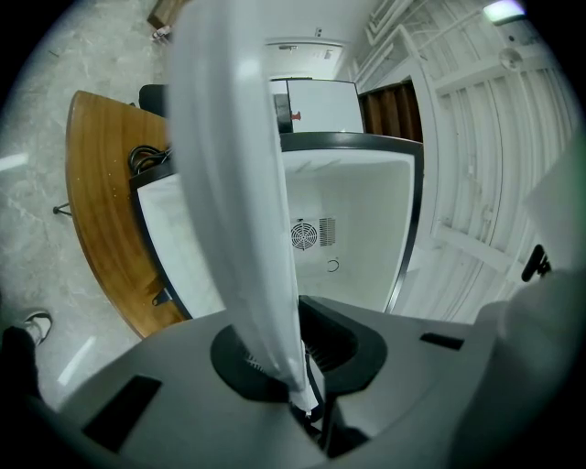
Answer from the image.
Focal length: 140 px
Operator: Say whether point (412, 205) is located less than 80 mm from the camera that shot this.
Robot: no
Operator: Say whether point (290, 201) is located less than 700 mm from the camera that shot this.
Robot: yes
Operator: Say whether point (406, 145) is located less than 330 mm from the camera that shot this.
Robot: yes
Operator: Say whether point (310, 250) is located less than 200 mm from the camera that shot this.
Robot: no
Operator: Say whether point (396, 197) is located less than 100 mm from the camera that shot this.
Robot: no
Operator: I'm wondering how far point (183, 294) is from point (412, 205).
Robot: roughly 43 cm
